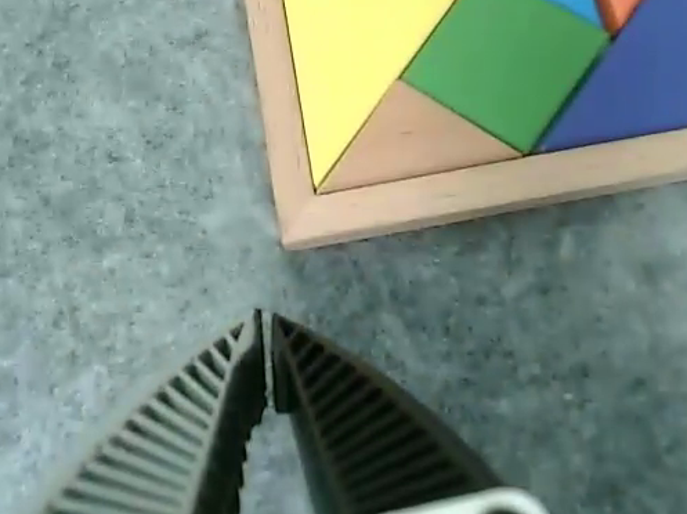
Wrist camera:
- the point at (46, 118) or the point at (673, 384) in front: point at (673, 384)
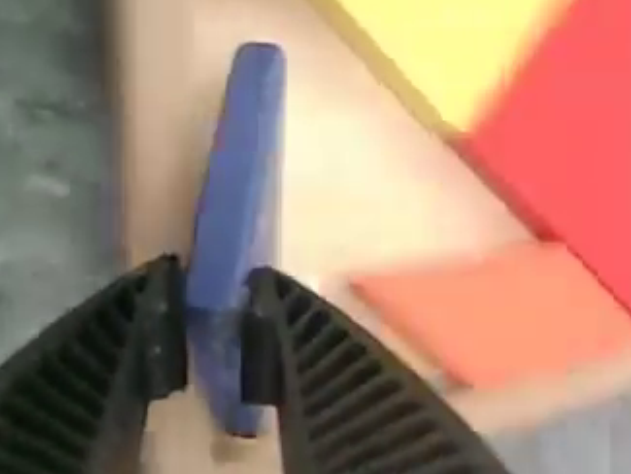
- the point at (66, 144) or the point at (12, 375) in front: point at (12, 375)
